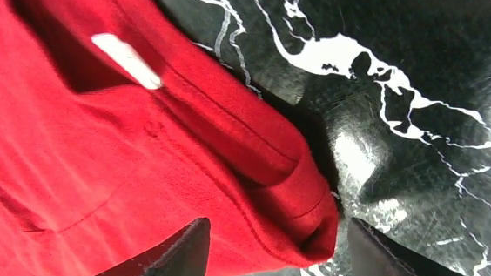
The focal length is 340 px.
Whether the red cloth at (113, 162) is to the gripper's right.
Nope.

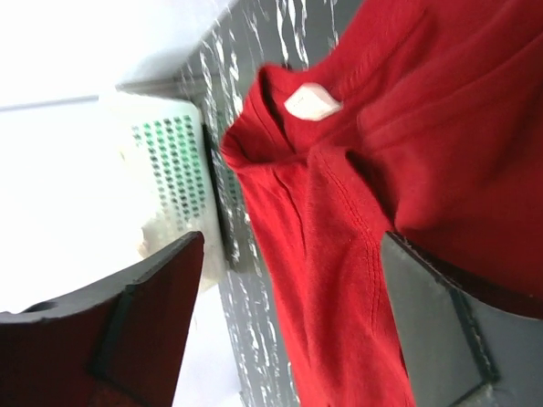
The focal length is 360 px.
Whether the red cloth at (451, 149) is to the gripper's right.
Yep.

